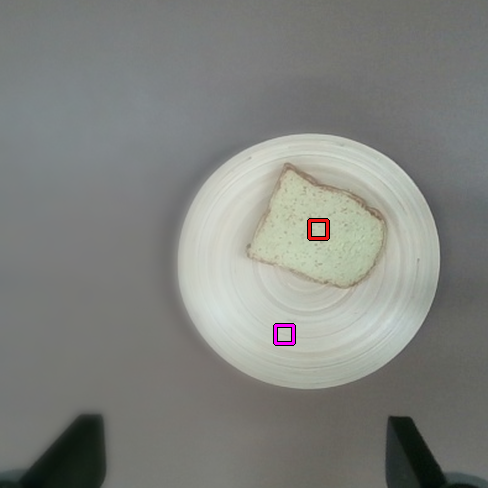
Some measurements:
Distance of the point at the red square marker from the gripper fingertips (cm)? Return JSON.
{"result_cm": 40.5}
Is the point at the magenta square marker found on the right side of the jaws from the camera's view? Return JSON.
{"result": true}
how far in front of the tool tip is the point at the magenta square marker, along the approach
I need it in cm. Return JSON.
{"result_cm": 42.5}
